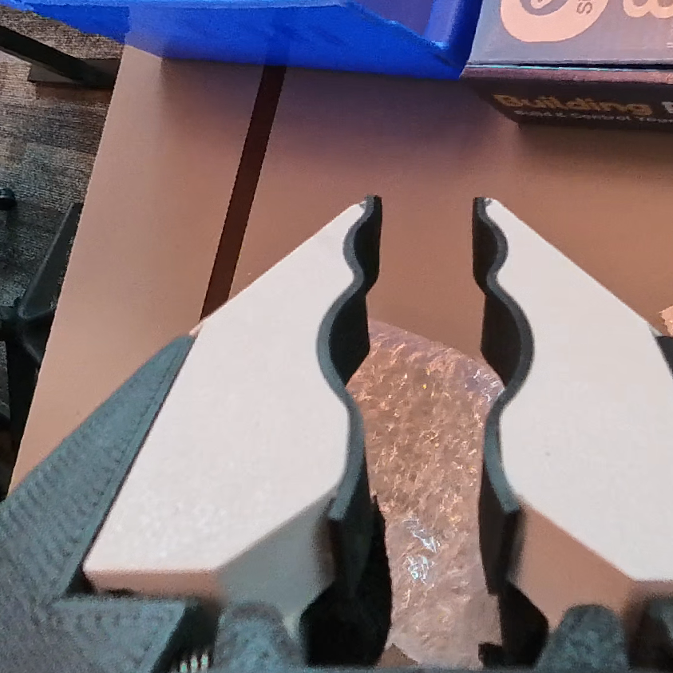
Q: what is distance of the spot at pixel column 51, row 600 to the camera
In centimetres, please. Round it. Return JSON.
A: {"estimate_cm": 7}
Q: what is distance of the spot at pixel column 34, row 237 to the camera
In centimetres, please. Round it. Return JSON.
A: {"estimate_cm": 203}
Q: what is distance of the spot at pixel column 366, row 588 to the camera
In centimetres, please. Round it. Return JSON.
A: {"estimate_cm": 28}
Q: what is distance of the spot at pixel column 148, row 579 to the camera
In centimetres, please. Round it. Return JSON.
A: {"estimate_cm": 7}
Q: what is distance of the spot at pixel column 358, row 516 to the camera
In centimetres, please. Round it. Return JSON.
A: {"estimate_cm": 8}
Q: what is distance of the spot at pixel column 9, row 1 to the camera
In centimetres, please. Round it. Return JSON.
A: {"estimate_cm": 40}
